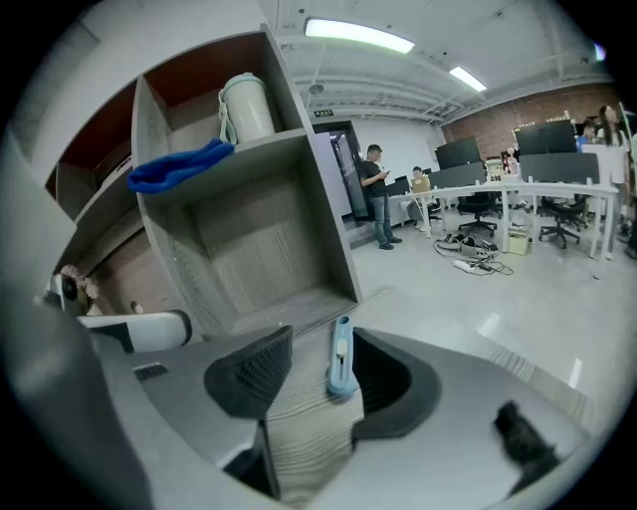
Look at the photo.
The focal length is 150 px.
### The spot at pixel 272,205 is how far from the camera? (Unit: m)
Around 0.30 m.

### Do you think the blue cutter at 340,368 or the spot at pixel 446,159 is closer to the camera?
The blue cutter at 340,368.

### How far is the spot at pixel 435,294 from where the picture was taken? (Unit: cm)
Around 107 cm.

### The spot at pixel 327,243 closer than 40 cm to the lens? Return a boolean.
True

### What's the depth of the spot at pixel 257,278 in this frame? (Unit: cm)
Around 32 cm.

